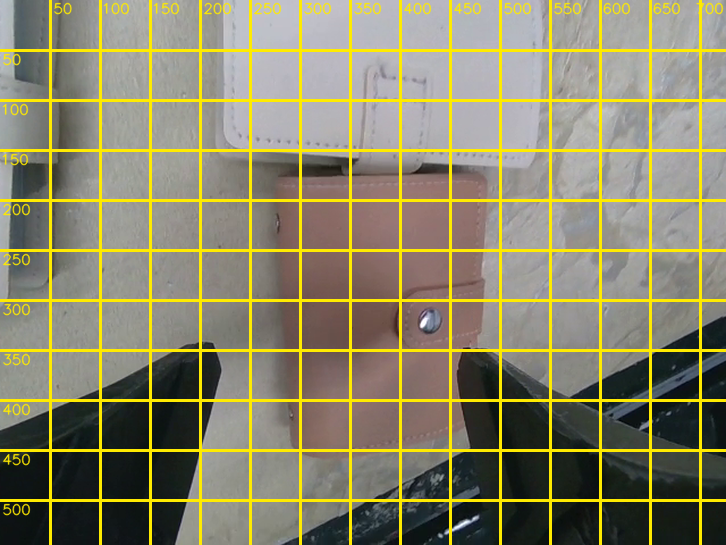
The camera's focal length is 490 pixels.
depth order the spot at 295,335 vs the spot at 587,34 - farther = the spot at 587,34
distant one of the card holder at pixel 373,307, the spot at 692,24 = the spot at 692,24
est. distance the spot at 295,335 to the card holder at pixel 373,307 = 3.0 centimetres
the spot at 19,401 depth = 17.1 centimetres
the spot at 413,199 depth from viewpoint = 16.9 centimetres
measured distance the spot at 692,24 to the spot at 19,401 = 31.2 centimetres
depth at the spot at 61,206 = 16.0 centimetres
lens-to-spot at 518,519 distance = 9.7 centimetres
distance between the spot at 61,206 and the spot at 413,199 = 11.7 centimetres
